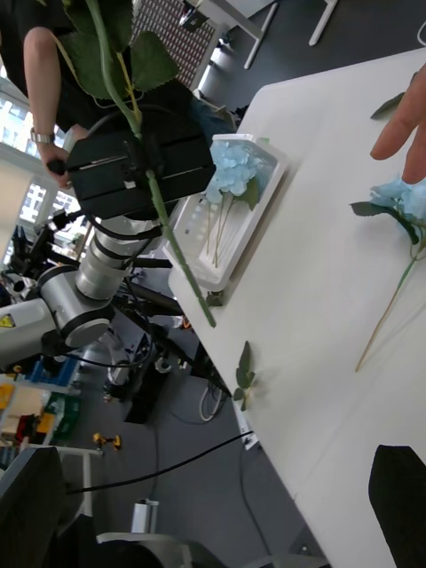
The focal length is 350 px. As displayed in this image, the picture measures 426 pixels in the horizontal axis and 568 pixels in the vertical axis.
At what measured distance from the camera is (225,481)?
1.76 m

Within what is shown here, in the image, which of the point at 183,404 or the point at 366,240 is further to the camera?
the point at 183,404

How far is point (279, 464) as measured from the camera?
572mm

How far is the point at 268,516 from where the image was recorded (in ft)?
4.79

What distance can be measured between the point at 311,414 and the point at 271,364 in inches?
5.35

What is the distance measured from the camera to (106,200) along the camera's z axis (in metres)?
0.29

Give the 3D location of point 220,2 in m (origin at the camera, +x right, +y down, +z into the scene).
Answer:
(0.106, -2.540, 3.090)

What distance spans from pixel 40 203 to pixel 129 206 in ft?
15.34

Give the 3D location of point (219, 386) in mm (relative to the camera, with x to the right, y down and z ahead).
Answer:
(62, 569, 1961)

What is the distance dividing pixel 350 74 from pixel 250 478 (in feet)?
5.29

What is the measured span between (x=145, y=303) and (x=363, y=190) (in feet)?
3.08

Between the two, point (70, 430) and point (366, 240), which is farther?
point (70, 430)

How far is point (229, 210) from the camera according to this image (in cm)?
100.3

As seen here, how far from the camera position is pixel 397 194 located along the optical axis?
41.4cm

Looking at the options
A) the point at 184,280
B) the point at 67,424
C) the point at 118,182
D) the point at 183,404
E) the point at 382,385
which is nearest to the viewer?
the point at 118,182

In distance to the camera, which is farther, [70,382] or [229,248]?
[70,382]

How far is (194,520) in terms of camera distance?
1.88 m

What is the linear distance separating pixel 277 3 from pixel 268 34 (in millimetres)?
301

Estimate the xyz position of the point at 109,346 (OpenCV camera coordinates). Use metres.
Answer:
(-0.752, 0.465, 2.646)

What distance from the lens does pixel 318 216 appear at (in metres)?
0.68

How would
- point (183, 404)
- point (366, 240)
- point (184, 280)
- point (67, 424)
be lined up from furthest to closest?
1. point (67, 424)
2. point (183, 404)
3. point (184, 280)
4. point (366, 240)

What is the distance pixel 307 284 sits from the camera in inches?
25.57

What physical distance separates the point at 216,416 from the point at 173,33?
4.08 metres
